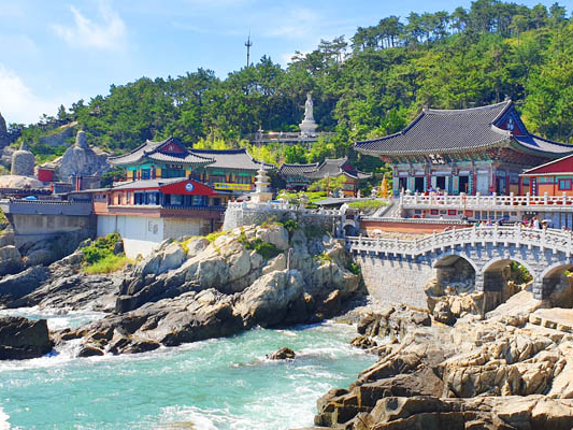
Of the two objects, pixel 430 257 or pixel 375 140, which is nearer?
pixel 430 257

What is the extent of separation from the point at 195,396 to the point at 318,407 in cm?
615

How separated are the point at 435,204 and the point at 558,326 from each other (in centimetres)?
1814

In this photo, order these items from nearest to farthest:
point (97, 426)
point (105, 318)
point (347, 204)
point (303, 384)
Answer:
point (97, 426)
point (303, 384)
point (105, 318)
point (347, 204)

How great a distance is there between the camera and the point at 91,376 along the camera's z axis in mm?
28174

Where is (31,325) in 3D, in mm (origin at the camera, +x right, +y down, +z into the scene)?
(-14216, 6149, 31864)

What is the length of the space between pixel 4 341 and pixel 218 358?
1167 cm

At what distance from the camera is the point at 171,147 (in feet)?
200

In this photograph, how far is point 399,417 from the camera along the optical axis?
1986 centimetres

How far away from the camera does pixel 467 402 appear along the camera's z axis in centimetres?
2138

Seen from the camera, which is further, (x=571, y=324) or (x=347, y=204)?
(x=347, y=204)

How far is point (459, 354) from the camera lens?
25.2 meters

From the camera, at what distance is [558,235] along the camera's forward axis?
3157cm

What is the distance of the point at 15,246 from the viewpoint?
2162 inches

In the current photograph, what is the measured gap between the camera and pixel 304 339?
115 feet

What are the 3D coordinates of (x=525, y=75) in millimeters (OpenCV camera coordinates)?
(31504, -18386, 76946)

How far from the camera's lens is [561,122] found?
6005 cm

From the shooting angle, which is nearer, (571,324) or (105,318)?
(571,324)

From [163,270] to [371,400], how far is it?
76.5 ft

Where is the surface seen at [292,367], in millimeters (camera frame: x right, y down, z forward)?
(330, 7854, 29797)

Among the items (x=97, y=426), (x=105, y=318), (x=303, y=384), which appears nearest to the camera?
(x=97, y=426)

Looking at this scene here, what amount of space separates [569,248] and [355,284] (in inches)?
601

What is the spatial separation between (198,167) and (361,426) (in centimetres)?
4304
